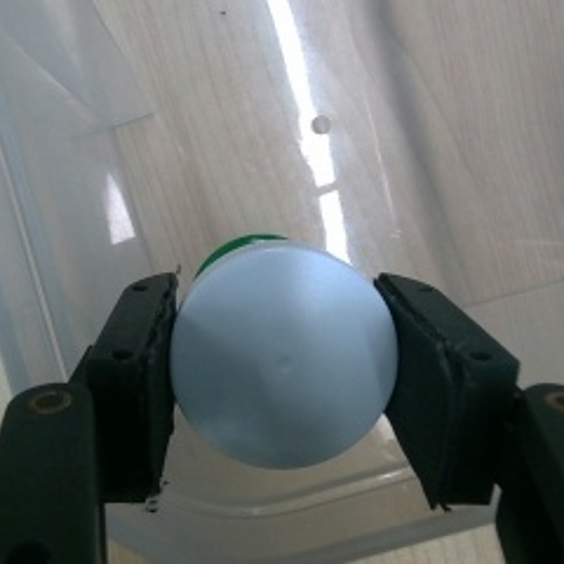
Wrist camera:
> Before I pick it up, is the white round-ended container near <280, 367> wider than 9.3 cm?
Nope
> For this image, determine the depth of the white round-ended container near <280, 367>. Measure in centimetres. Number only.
8.5
